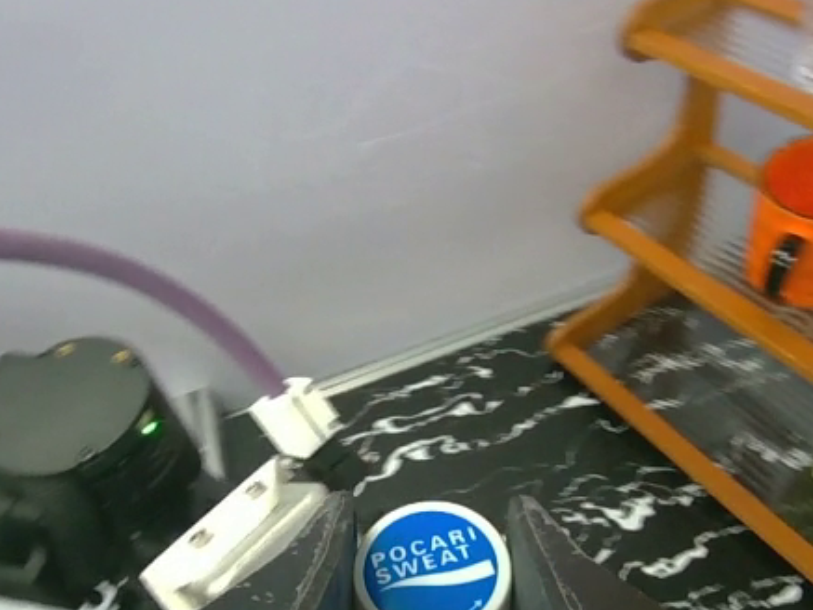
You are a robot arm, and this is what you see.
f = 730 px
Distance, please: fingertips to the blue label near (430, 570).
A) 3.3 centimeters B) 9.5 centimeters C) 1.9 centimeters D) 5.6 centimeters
A
